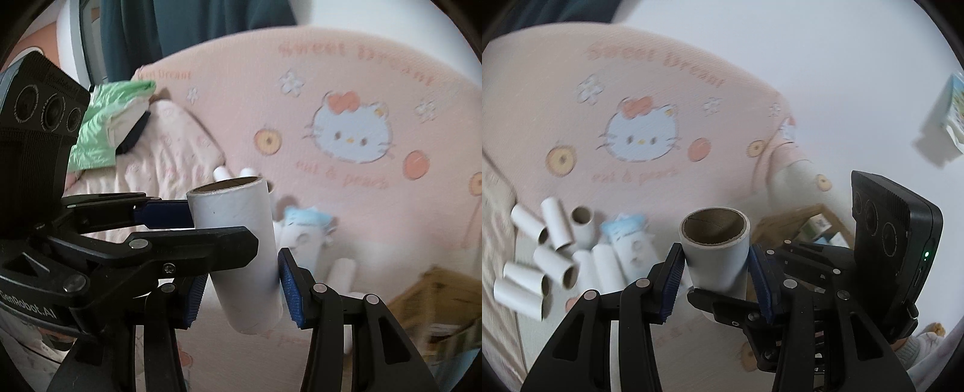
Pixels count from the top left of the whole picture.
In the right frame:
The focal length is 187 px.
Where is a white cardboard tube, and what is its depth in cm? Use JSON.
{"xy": [715, 256], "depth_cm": 10.5}
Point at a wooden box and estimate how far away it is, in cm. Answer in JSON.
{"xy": [810, 223], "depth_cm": 42.0}
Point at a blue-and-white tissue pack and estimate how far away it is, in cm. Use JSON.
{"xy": [630, 241], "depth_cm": 31.3}
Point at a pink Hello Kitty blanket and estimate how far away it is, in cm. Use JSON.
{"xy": [641, 135], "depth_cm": 37.3}
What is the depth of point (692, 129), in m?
0.45
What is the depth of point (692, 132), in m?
0.46
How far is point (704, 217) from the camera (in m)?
0.13
